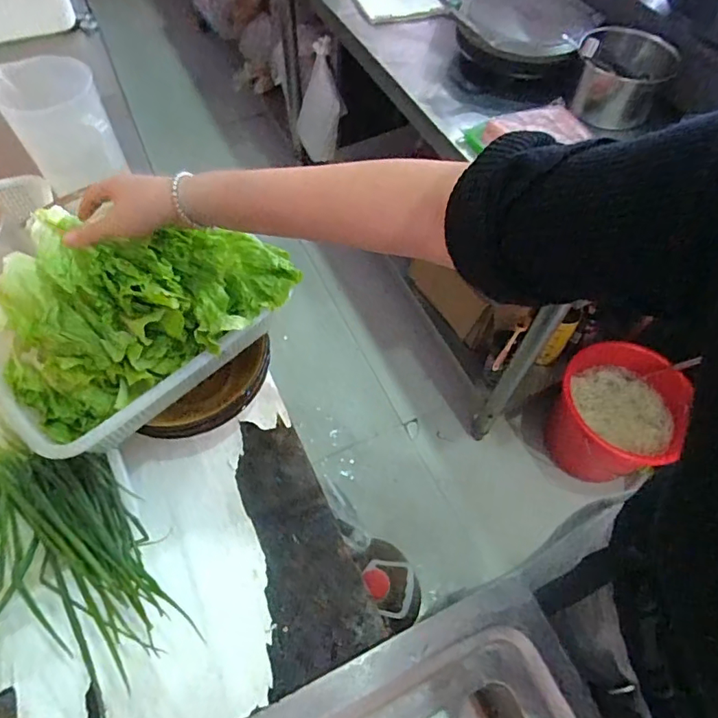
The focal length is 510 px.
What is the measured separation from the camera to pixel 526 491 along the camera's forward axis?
4.583 ft

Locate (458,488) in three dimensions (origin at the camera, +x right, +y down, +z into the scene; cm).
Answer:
(27.6, 36.0, 141.2)

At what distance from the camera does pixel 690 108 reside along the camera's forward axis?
0.918m

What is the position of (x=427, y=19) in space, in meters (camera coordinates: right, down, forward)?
(0.153, -0.761, 1.124)

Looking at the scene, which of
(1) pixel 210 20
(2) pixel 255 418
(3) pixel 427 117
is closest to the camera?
(2) pixel 255 418

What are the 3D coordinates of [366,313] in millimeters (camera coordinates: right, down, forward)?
(24, -139, 1532)

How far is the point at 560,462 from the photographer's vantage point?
4.730 feet

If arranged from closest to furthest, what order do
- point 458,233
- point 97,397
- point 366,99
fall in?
point 458,233 → point 97,397 → point 366,99

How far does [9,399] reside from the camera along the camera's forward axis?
0.488 meters

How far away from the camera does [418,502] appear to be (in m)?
1.398

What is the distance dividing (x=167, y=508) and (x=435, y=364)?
1.022m

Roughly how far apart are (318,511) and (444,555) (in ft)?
2.959

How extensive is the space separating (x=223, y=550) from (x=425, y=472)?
0.928m

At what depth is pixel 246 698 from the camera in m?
0.491

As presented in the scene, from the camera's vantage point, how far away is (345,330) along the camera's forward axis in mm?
1535

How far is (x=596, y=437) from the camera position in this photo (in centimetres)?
119.4

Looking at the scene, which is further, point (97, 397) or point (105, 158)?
point (105, 158)

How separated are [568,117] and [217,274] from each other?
28.73 inches

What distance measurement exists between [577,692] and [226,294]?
0.539 metres

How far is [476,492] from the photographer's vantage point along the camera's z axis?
1406 mm

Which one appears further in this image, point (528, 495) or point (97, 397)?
point (528, 495)

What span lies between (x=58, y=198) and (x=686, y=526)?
0.847 m

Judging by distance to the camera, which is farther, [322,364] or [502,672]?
[322,364]
